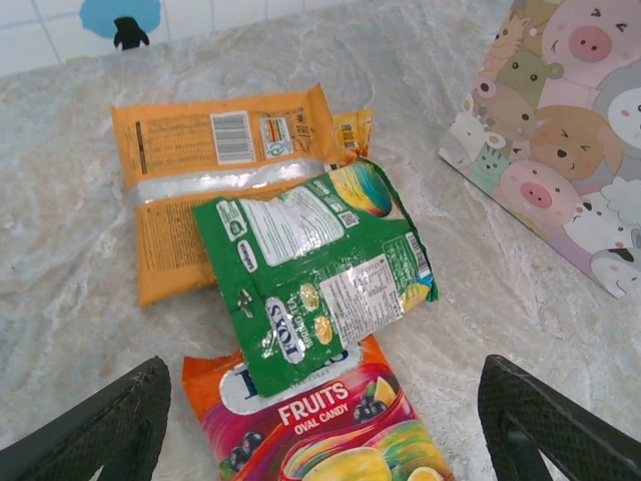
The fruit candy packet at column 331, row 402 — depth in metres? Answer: 0.242
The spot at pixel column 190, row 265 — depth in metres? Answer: 0.284
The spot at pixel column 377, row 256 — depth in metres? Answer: 0.283
